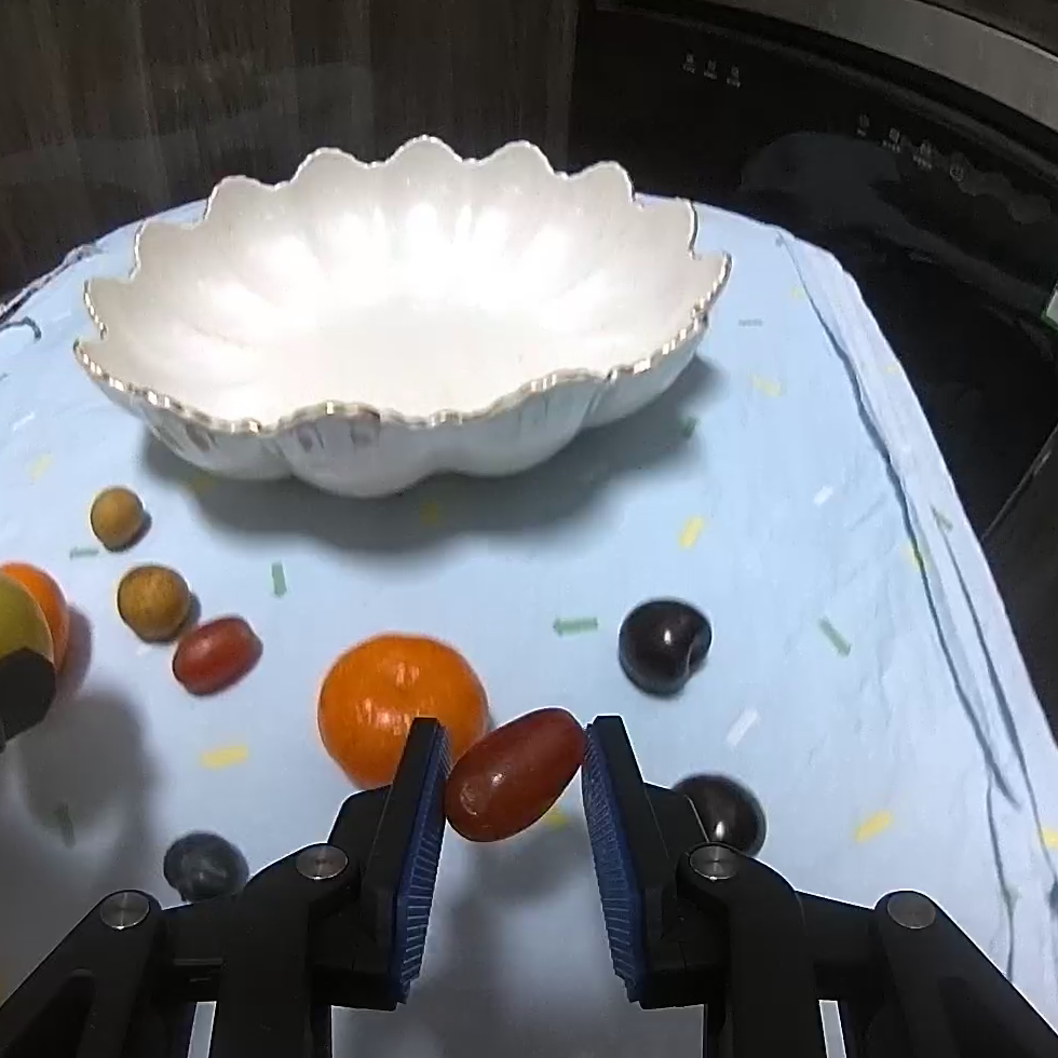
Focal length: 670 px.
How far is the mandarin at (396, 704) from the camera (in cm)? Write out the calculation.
Actual size ≈ 4.3 cm
Edge pixels: (320, 731), (477, 677)
Size in pixels = √((477 - 320)² + (731 - 677)²) = 166 px
Distance from the camera = focal length × actual size / size in pixels = 670 × 4.3 / 166 = 17.4 cm
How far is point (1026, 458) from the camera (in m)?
0.37
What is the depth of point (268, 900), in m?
0.07
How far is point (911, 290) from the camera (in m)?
0.40
